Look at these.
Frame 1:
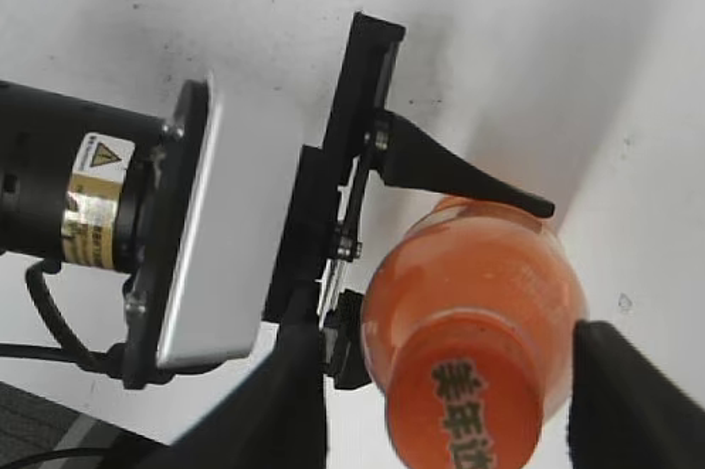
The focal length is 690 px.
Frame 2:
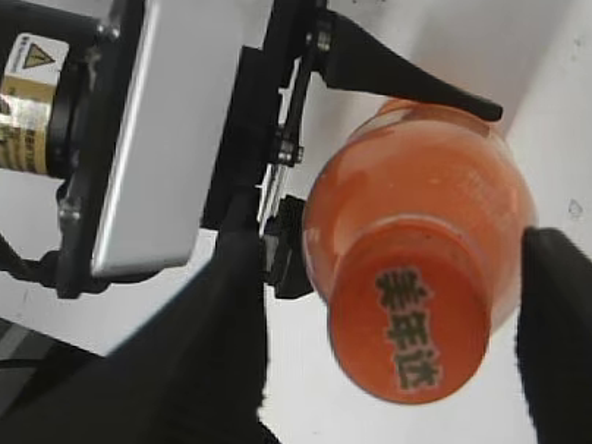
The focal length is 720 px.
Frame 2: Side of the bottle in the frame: right.
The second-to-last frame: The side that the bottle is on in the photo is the right.
